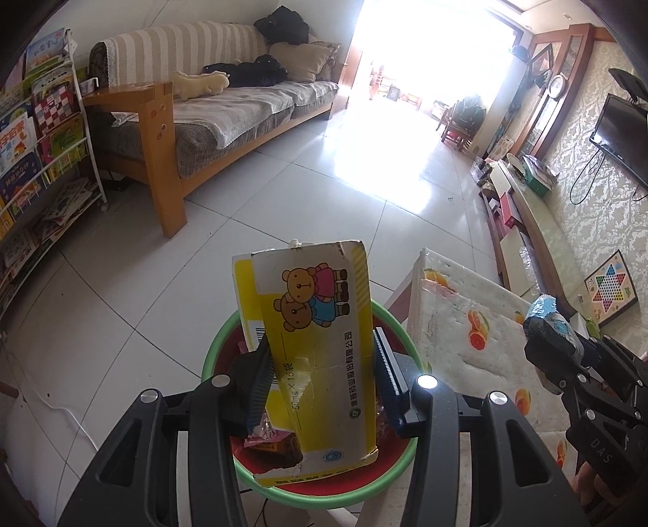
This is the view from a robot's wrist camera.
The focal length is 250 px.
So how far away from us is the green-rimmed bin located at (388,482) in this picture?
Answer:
6.5 inches
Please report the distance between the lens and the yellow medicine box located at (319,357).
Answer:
3.7 inches
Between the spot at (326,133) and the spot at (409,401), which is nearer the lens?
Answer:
the spot at (409,401)
